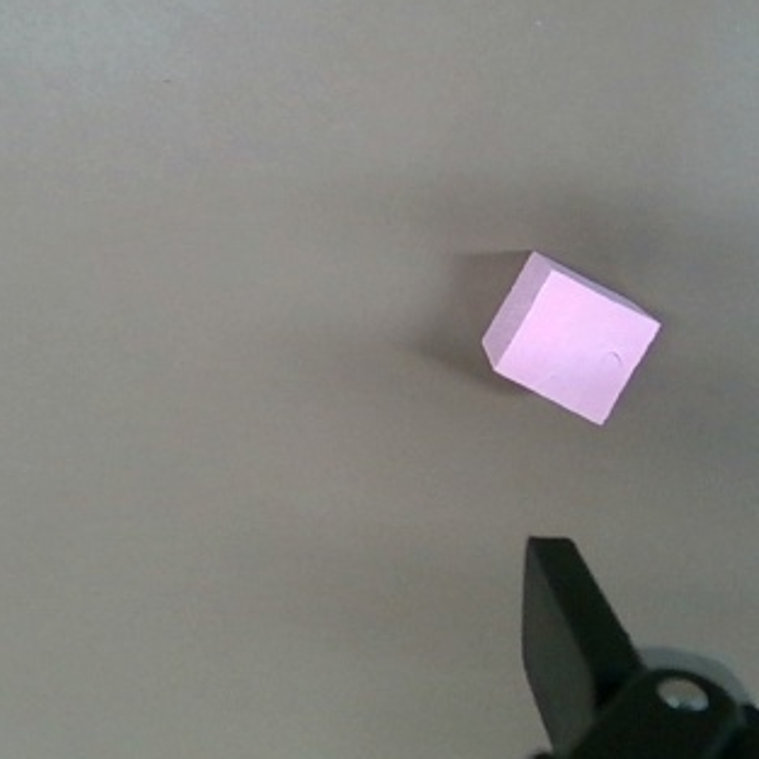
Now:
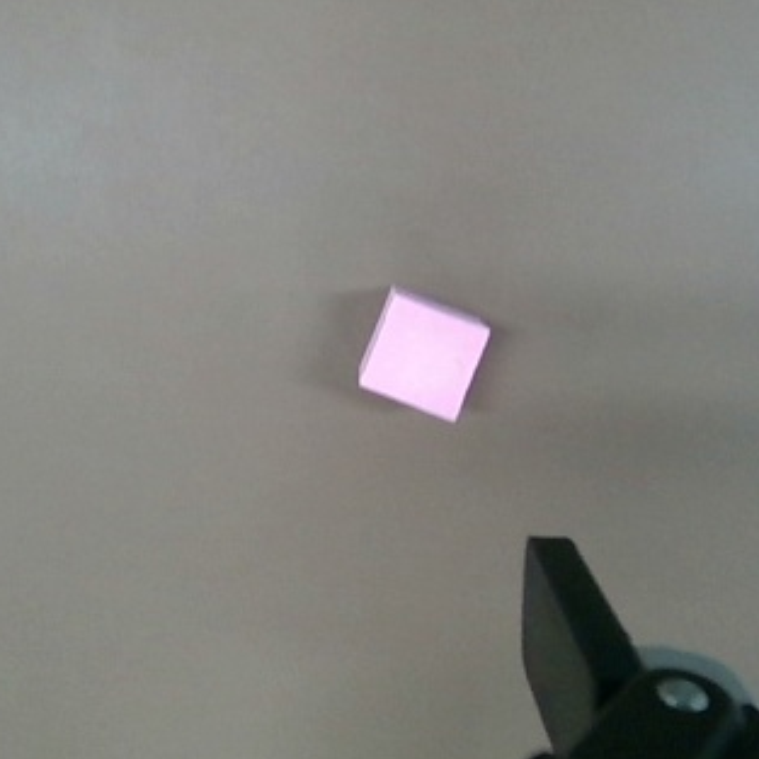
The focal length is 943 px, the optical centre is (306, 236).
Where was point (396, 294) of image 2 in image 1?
[547, 266]
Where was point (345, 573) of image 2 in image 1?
[433, 569]
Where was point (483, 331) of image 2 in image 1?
[651, 323]
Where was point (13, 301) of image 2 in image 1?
[78, 220]
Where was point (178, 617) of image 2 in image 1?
[237, 595]
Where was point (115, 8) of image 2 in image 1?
out of view
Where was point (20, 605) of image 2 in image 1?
[58, 563]
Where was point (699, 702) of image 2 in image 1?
on the gripper
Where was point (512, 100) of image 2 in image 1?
[710, 44]
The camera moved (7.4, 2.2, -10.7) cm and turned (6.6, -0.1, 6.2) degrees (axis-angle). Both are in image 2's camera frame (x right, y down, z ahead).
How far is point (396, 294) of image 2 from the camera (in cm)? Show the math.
In image 1: (547, 266)
Lens distortion: small
With the camera's turn undone = (547, 266) rotated by (-6.6, 0.1, -6.2) degrees = (559, 349)
Shift in x = 559 - 396 = 163 px
Pixels from centre = 559 - 306 = 253 px
Depth = (focal length × move right - pixels from centre × move ahead) / shift = (943 × 7.4 - 253 × (-10.7)) / 163 = (6978.2 - (-2707.1)) / 163 = 9685.3 / 163 = 59.4 cm
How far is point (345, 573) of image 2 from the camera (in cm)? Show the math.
In image 1: (433, 569)
Lens distortion: small
With the camera's turn undone = (433, 569) rotated by (-6.6, 0.1, -6.2) degrees = (484, 680)
Shift in x = 484 - 345 = 139 px
Pixels from centre = 484 - 306 = 178 px
Depth = (focal length × move right - pixels from centre × move ahead) / shift = (943 × 7.4 - 178 × (-10.7)) / 139 = (6978.2 - (-1904.6)) / 139 = 8882.8 / 139 = 63.9 cm
